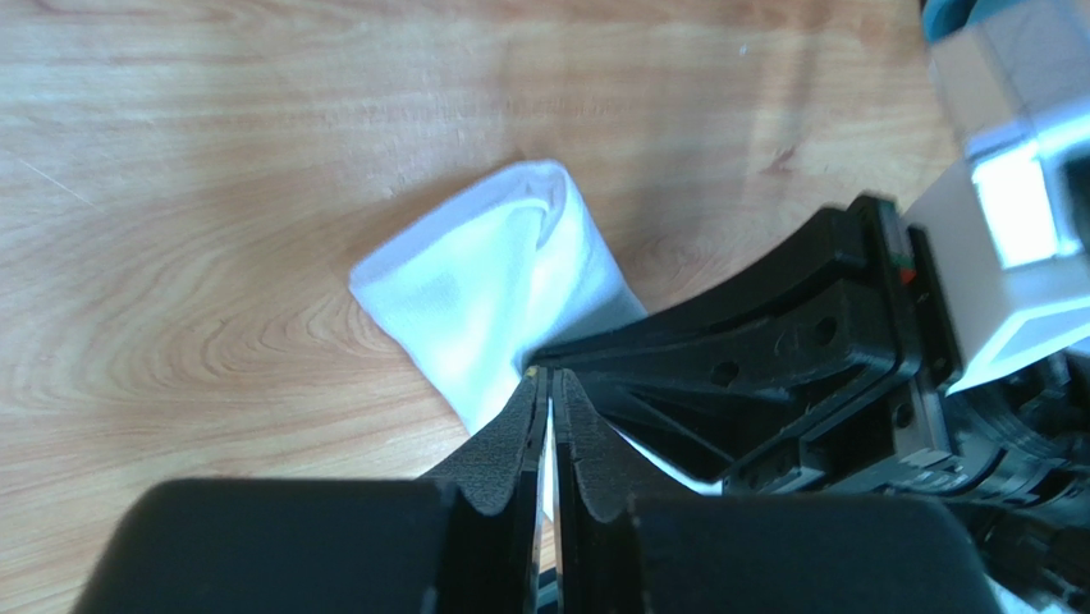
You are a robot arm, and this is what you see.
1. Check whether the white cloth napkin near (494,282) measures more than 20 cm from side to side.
No.
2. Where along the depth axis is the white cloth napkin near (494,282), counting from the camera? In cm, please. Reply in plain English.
Close to 17.8 cm.
